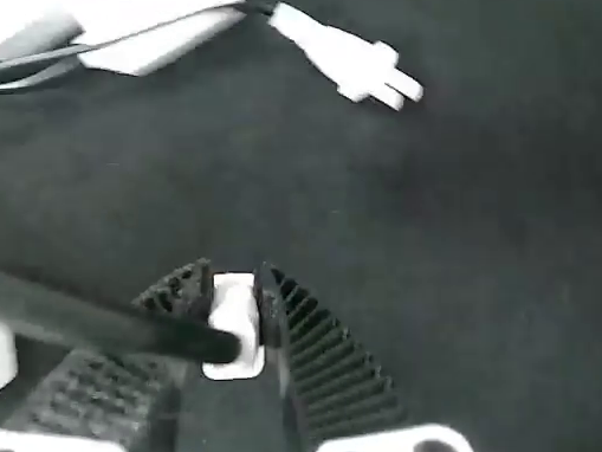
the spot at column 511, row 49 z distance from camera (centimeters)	18.7
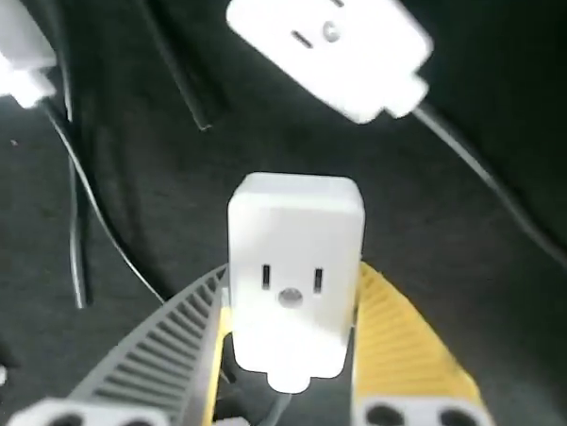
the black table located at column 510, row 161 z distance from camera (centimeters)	15.3
